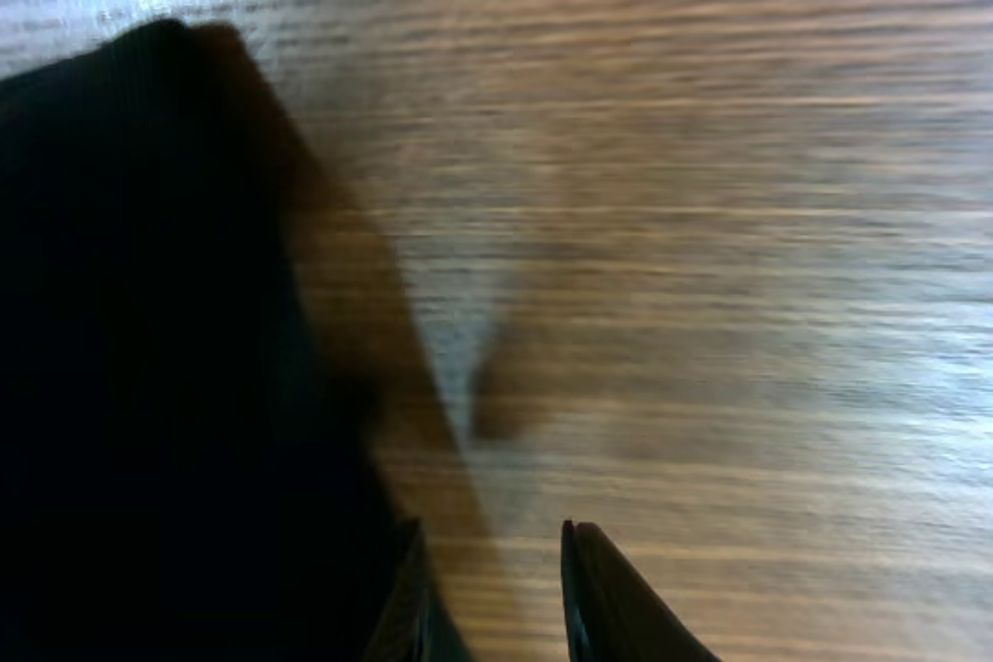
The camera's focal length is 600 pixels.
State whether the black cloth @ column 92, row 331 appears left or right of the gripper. Left.
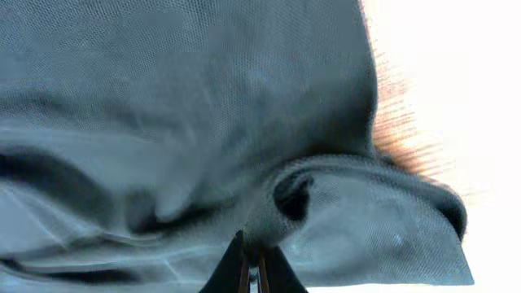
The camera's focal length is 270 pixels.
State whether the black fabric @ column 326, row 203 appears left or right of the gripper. Right.
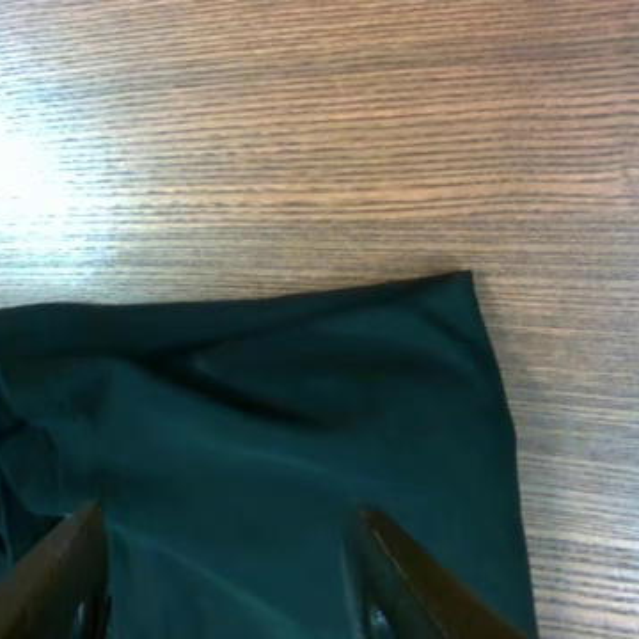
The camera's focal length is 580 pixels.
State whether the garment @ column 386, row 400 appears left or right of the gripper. Right.
